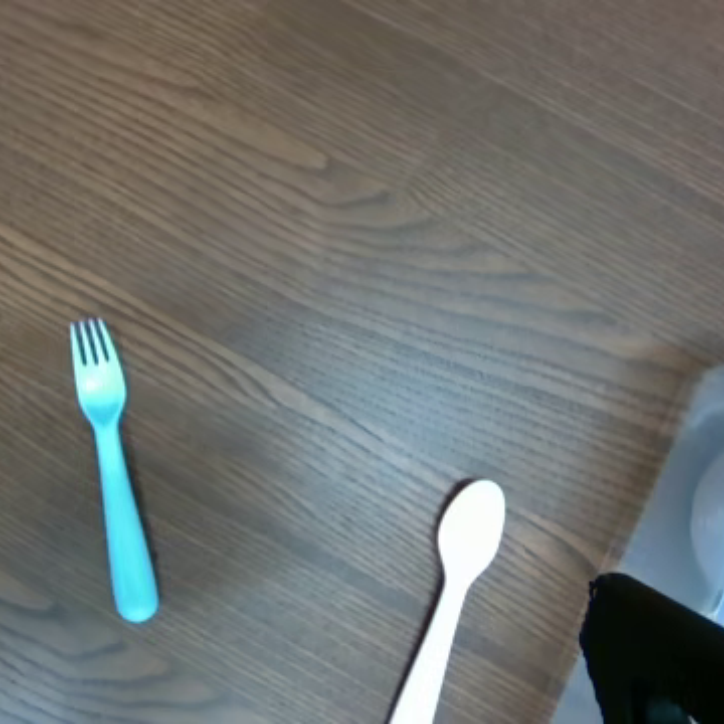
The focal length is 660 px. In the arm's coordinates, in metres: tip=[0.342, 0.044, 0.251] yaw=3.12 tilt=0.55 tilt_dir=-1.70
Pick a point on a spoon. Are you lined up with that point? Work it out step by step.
Spoon: at (453, 586)
Spot straight below the gripper: (235, 470)
Offset right in the image ≈ 0.115 m
Offset up in the image ≈ -0.060 m
Image right, in the arm's axes = (cos(yaw), sin(yaw)) = (cos(3.12), sin(3.12)) = (-1.000, 0.022)
Image up, in the arm's axes = (-sin(yaw), cos(yaw)) = (-0.022, -1.000)
Move = offset right * image right + offset up * image up = 0.115 * (-1.000, 0.022) + (-0.060) * (-0.022, -1.000) = (-0.114, 0.063) m
Goal = tip + move = (0.342, 0.044) + (-0.114, 0.063) = (0.228, 0.107) m
Length of the move = sqrt((-0.114)^2 + 0.063^2) = 0.130 m
Lined up (within 0.02 m)? 0.130 >= 0.02, so no
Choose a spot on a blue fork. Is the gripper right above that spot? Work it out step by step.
Blue fork: at (111, 505)
Spot straight below the gripper: (235, 470)
Offset right in the image ≈ -0.064 m
Offset up in the image ≈ -0.018 m
Image right, in the arm's axes = (cos(yaw), sin(yaw)) = (cos(3.12), sin(3.12)) = (-1.000, 0.022)
Image up, in the arm's axes = (-sin(yaw), cos(yaw)) = (-0.022, -1.000)
Move = offset right * image right + offset up * image up = -0.064 * (-1.000, 0.022) + (-0.018) * (-0.022, -1.000) = (0.064, 0.017) m
Goal = tip + move = (0.342, 0.044) + (0.064, 0.017) = (0.406, 0.061) m
Length of the move = sqrt(0.064^2 + 0.017^2) = 0.066 m
Lined up (within 0.02 m)? 0.066 >= 0.02, so no
